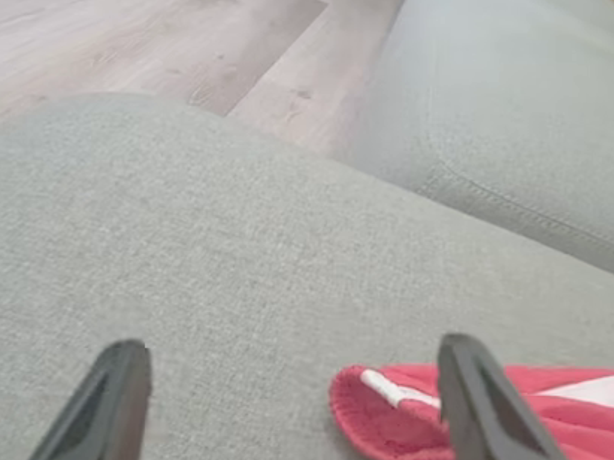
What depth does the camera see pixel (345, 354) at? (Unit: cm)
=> 30.1 cm.
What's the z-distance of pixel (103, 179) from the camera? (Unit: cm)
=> 37.3 cm.
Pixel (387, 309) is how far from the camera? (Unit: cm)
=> 34.1 cm.
